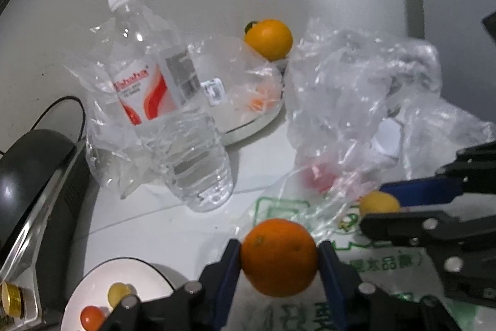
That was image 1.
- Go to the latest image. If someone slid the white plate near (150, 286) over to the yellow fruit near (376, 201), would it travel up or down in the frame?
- Up
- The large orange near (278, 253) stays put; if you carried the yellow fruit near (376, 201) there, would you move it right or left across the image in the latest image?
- Left
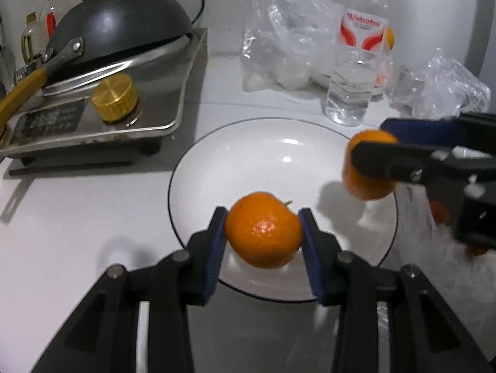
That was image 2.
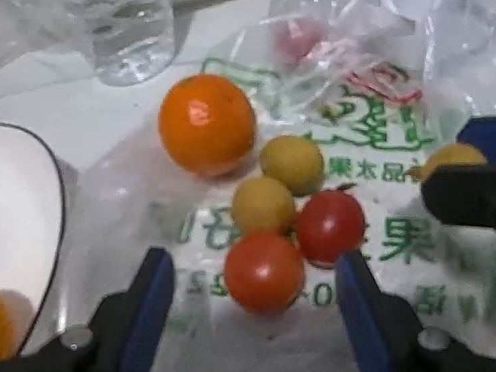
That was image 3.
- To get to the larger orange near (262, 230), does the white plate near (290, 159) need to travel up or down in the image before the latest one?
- Down
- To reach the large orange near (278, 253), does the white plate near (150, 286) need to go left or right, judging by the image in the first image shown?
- Right
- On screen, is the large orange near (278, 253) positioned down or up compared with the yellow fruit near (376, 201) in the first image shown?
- Down
